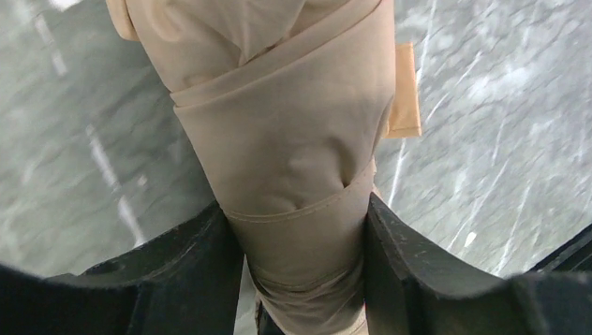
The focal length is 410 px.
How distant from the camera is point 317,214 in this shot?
102 millimetres

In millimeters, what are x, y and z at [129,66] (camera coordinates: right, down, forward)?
(-52, -32, 128)

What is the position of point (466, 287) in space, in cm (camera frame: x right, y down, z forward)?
(2.7, 1.9, 6.2)

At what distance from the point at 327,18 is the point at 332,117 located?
0.82 inches

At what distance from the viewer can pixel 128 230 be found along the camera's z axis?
149mm

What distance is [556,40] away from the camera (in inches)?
8.77

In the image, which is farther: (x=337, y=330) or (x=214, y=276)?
(x=337, y=330)

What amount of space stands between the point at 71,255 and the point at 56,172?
3.1 cm

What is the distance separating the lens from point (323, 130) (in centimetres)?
8.8

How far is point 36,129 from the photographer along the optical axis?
12.3 cm

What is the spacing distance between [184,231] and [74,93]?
0.193 feet

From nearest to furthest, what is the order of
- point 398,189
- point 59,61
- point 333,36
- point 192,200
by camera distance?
point 333,36, point 59,61, point 192,200, point 398,189

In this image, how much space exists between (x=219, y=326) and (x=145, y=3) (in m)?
0.080

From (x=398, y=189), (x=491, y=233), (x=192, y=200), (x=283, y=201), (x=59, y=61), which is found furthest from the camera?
(x=491, y=233)

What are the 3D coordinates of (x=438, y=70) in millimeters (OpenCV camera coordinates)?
(69, -47, 189)

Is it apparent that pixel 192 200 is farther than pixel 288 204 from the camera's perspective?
Yes

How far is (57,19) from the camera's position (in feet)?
0.377

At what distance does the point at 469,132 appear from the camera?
0.708 feet

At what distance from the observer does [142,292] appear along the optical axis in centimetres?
6.3

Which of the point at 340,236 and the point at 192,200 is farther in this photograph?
the point at 192,200

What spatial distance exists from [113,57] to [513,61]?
197 millimetres

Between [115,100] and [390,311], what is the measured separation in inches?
4.04

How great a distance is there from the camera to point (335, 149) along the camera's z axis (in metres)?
0.092
